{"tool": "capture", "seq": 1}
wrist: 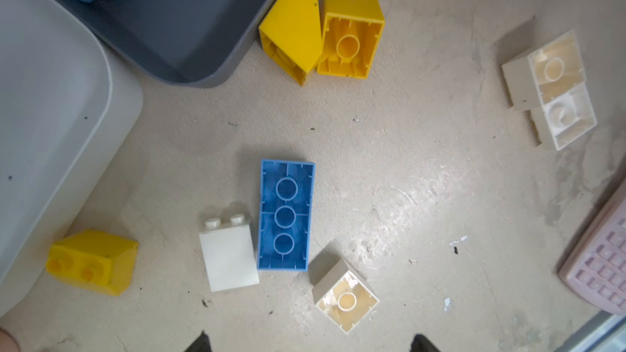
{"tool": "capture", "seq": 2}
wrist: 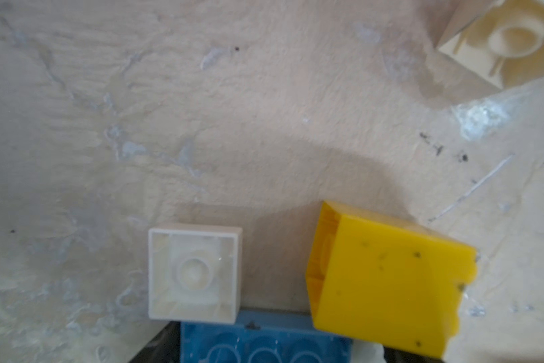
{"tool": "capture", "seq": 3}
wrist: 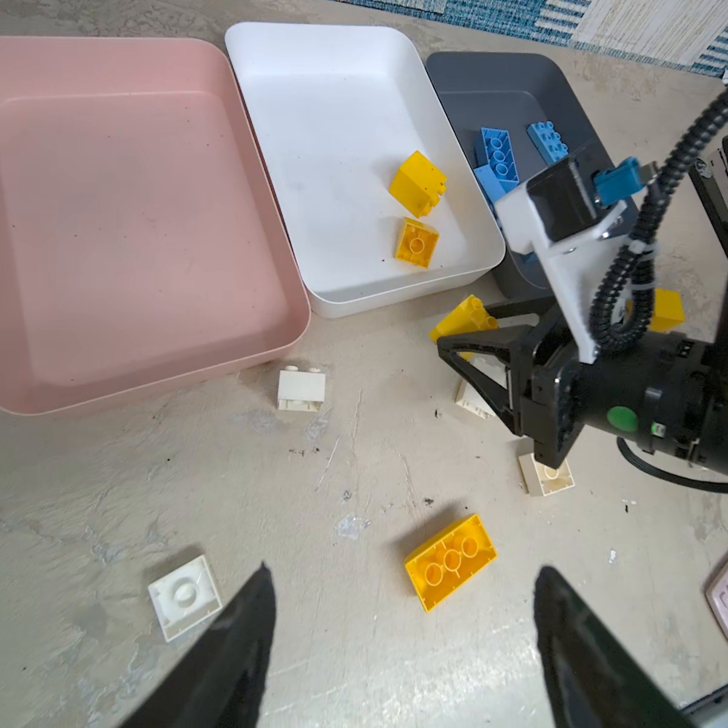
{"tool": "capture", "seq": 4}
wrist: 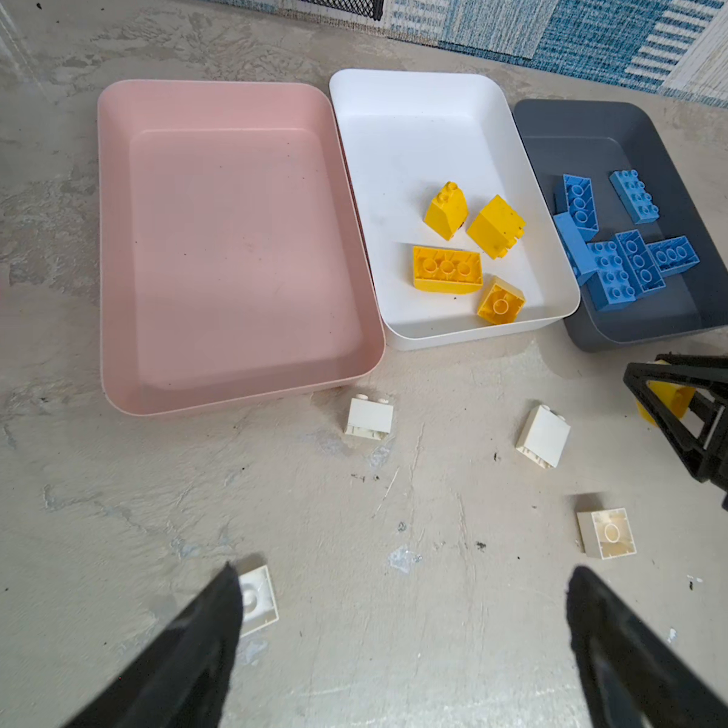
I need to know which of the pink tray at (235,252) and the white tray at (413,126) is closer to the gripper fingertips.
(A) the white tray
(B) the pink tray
B
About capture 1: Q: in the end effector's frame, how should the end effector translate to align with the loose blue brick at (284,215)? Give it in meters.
0.014 m to the left, 0.010 m up
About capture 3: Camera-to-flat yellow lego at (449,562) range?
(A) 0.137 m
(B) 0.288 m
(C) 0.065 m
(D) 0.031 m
B
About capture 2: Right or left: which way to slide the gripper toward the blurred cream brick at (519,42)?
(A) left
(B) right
B
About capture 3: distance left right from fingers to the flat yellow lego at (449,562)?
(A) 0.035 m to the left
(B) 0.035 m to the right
B
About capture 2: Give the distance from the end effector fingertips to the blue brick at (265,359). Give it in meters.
0.014 m
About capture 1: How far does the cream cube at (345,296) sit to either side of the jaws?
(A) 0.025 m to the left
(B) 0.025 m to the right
B
